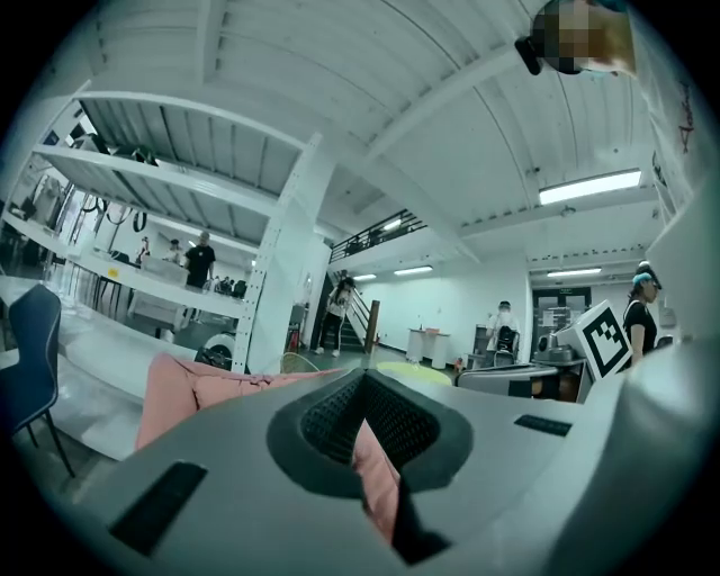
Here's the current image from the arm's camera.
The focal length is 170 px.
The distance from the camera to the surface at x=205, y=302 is 47.9cm.
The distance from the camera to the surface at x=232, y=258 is 470.3cm.
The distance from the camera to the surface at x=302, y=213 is 115.2cm.
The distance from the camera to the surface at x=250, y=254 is 498.6cm.
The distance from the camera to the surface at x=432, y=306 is 412.4cm.
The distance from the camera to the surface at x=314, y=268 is 363.0cm.
